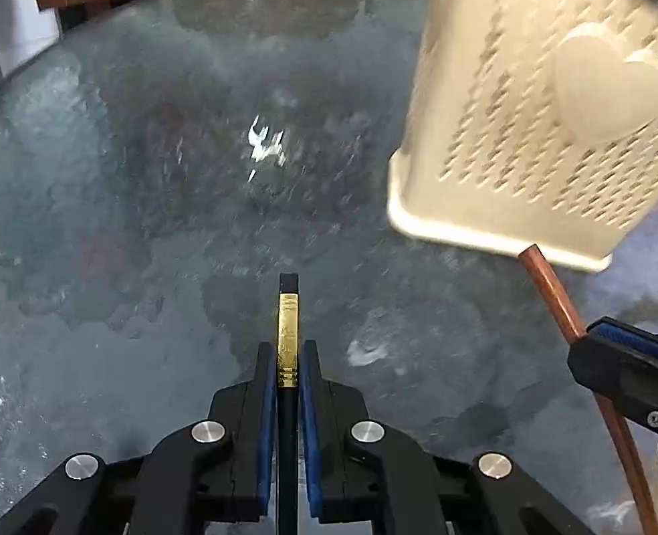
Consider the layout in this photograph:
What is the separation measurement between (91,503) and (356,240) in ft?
0.507

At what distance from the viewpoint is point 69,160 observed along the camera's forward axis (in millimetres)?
202

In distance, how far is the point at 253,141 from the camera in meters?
0.224

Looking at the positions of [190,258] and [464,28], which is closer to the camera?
[464,28]

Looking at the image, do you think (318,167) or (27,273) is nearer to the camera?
(27,273)

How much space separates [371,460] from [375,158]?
182mm

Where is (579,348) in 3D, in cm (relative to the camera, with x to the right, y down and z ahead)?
(7.9, 2.6, 11.0)

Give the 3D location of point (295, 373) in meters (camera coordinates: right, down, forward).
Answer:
(-0.009, 0.030, 0.115)

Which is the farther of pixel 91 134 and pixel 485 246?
pixel 91 134

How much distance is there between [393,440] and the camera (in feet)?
0.260

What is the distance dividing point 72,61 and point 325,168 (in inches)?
10.35

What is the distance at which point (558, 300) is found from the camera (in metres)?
0.119

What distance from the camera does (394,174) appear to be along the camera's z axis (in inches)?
8.21

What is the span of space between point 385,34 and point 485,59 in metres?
0.273

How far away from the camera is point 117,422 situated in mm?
127

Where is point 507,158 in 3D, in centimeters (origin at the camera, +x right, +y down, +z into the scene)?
(7.3, -4.3, 15.1)

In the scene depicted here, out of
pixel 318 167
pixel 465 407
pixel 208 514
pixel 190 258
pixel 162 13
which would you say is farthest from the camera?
pixel 162 13

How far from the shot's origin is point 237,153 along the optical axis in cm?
21.6

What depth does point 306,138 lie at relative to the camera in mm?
230

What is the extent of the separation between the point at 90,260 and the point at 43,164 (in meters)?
0.093

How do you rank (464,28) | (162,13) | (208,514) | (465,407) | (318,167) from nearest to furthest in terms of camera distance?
(208,514) → (464,28) → (465,407) → (318,167) → (162,13)

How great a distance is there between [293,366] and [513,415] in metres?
0.096

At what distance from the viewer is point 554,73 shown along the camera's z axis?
0.375 ft
